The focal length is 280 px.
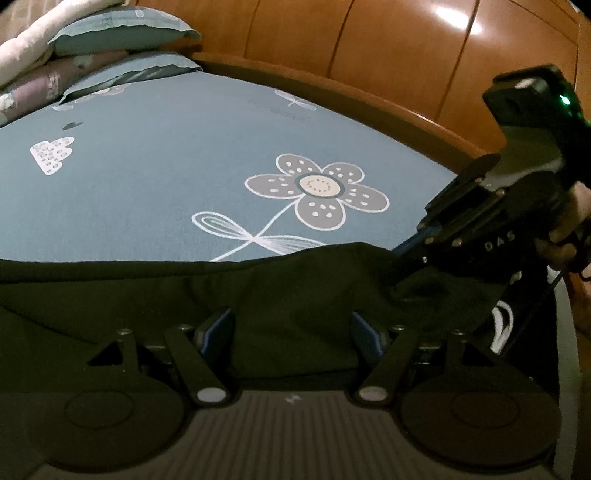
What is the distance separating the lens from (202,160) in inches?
11.54

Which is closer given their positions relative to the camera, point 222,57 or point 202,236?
point 202,236

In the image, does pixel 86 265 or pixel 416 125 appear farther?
pixel 416 125

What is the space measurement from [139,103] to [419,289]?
0.544 metres

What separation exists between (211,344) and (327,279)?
8.8 centimetres

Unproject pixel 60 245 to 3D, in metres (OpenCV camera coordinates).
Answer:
(-0.189, -0.001, 0.164)

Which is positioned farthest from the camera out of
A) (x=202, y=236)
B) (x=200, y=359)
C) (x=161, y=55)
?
(x=161, y=55)

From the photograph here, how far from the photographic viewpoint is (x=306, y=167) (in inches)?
13.10

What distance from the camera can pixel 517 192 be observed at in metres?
0.124

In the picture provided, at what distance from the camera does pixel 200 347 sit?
0.314 ft

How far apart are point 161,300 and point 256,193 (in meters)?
0.153

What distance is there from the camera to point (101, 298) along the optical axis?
0.461ft

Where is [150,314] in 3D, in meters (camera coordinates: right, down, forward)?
(-0.085, 0.041, 0.146)

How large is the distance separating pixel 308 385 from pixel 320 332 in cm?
3.2

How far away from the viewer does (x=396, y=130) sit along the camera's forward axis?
19.91 inches

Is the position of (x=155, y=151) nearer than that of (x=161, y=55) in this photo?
Yes

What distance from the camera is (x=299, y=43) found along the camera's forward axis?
527 mm

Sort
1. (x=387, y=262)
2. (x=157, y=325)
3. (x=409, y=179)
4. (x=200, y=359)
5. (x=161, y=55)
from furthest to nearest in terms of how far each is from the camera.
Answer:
1. (x=161, y=55)
2. (x=409, y=179)
3. (x=387, y=262)
4. (x=157, y=325)
5. (x=200, y=359)

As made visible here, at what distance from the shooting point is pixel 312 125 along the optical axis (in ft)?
1.497

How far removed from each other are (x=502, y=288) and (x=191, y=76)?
0.823 metres

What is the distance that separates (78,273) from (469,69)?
2.154 feet

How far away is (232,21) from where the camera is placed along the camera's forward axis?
57.5 cm

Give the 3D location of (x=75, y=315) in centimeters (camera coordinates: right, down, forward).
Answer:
(-13.7, 4.3, 12.9)
